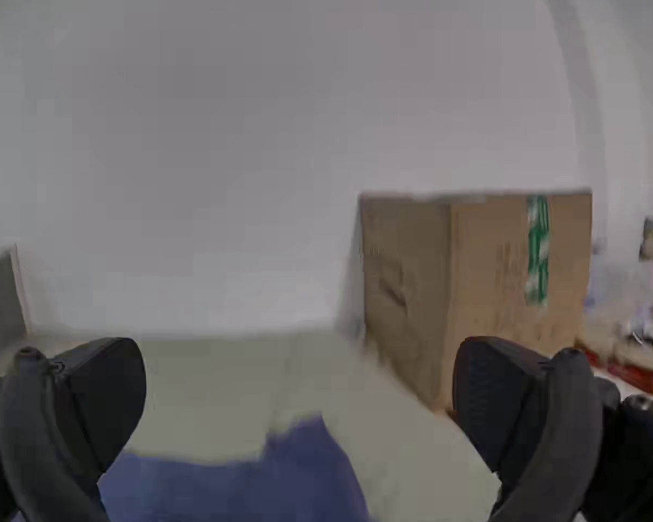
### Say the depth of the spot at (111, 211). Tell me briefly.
It's roughly 97.3 cm from the lens.

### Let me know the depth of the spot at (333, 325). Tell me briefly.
Estimated at 125.2 cm.

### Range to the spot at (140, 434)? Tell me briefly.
Somewhere near 56.9 cm.

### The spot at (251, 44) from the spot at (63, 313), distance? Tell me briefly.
Looks like 139.5 cm.

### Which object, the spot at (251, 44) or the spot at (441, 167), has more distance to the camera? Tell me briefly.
The spot at (441, 167) is further.

